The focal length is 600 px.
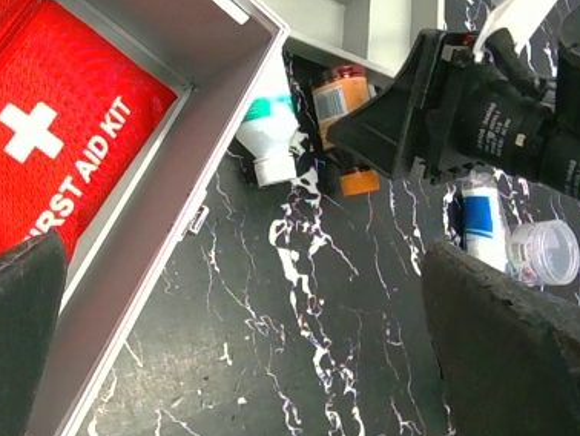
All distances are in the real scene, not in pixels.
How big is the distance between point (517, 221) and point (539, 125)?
297mm

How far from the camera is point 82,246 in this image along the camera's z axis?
1.214 feet

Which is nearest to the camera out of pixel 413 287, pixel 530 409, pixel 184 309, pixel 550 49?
pixel 530 409

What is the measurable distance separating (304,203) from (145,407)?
191 millimetres

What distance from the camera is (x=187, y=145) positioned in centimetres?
35.2

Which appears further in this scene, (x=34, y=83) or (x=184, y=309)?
(x=184, y=309)

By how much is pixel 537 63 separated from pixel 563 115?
1.316 ft

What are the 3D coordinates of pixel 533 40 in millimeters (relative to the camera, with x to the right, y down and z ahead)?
(274, -201, 685)

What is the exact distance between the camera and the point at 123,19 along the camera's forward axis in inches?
15.11

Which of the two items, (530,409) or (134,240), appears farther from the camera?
(134,240)

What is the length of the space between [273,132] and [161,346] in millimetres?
163

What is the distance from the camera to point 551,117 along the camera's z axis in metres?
0.35

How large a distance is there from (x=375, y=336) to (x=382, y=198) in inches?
4.56

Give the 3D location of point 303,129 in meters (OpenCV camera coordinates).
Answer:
(0.010, -0.071, 0.485)

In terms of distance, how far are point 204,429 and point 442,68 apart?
0.924 ft

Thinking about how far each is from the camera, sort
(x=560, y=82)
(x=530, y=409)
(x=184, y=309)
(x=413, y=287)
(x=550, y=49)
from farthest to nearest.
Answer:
(x=550, y=49) > (x=413, y=287) > (x=184, y=309) > (x=560, y=82) > (x=530, y=409)

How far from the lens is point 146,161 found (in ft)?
1.31

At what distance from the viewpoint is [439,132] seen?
38.5 cm

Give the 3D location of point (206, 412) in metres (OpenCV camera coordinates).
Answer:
(-0.057, 0.131, 0.414)

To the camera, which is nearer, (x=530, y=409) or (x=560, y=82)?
(x=530, y=409)

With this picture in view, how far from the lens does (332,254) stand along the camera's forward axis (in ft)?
1.61

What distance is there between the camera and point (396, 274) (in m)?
0.53

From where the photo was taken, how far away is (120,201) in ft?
1.27
